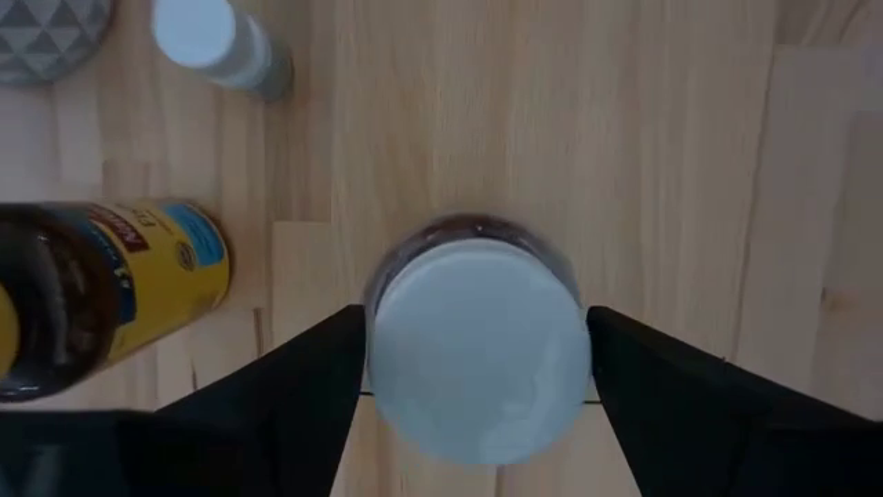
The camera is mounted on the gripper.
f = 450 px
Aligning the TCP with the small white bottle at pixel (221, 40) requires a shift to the left.
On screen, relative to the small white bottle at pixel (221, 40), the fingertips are lower.
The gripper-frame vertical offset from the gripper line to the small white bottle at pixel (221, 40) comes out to 7.5 cm up.
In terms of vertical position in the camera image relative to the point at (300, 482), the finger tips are further up.
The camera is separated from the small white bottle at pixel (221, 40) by 17.7 cm.
